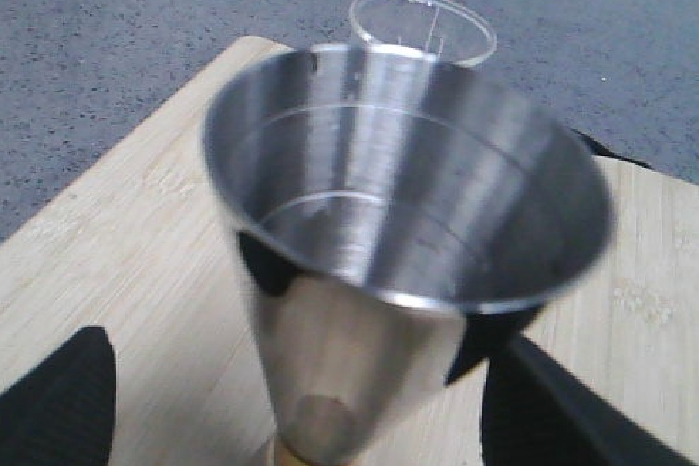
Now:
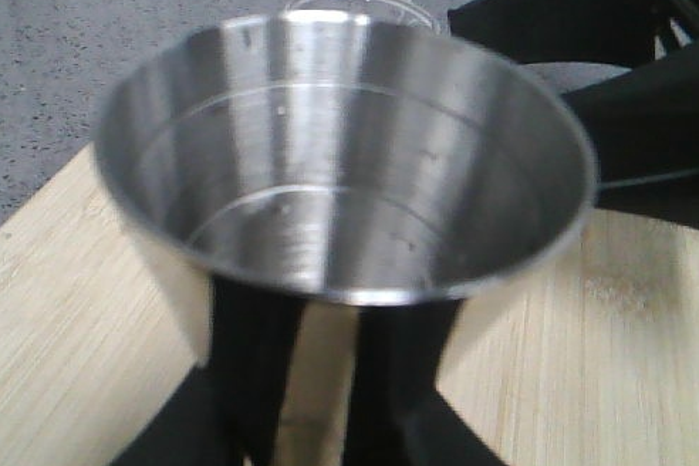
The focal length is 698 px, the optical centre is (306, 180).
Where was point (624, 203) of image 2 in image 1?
moved
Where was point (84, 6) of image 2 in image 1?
out of view
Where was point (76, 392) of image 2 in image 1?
[137, 344]
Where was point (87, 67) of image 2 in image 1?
[142, 46]
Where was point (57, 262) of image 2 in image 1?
[119, 224]
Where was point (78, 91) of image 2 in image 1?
[134, 68]
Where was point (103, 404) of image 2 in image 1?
[161, 357]
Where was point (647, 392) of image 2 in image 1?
[668, 396]
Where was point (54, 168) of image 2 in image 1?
[111, 138]
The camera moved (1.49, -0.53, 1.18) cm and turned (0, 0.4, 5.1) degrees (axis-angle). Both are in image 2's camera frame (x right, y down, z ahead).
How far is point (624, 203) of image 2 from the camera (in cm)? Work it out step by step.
Match in image 1: it moved, so can't triangulate
Depth by eye ≈ 18.5 cm
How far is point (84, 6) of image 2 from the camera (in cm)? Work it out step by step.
Match in image 1: out of view, so can't triangulate
Depth by eye ≈ 38.3 cm
